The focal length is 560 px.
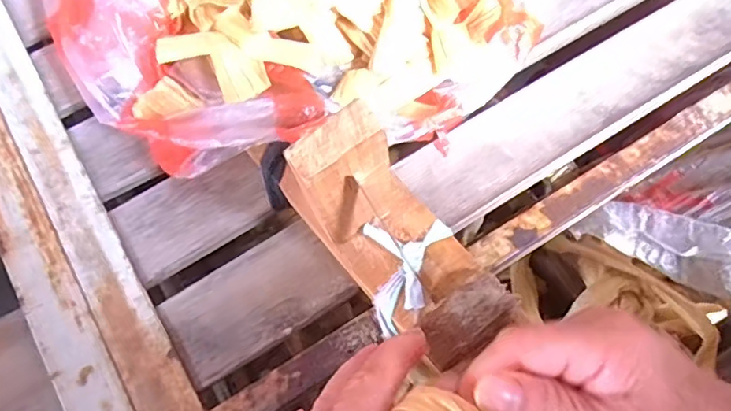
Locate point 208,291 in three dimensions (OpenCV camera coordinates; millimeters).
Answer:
(-97, 53, 348)

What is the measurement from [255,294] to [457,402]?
16.7cm

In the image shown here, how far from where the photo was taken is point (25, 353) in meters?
0.337

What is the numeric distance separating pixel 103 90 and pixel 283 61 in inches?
4.69

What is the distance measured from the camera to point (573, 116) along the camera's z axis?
0.384 metres

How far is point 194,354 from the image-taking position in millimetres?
331

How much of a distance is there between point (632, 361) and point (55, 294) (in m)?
0.318

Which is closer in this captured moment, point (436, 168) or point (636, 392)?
point (636, 392)

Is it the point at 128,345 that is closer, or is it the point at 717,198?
the point at 128,345

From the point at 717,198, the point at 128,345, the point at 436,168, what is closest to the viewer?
the point at 128,345

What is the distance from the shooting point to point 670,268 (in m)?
0.594

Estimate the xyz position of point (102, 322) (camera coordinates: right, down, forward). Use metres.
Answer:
(-0.157, 0.070, 0.337)

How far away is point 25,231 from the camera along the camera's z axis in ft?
1.178

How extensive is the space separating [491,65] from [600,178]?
0.104 metres

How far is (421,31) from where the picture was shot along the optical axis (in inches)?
15.20

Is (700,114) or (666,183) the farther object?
(666,183)

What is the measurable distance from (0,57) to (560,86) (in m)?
0.406

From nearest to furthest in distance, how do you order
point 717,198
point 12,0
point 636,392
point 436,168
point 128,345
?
point 636,392 → point 128,345 → point 436,168 → point 12,0 → point 717,198

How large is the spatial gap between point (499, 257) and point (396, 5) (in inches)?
7.00

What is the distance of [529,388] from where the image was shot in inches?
8.49

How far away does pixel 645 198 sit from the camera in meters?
0.613

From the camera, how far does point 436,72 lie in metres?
0.382

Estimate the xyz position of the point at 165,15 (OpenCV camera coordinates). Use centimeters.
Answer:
(-14.1, -13.4, 39.6)
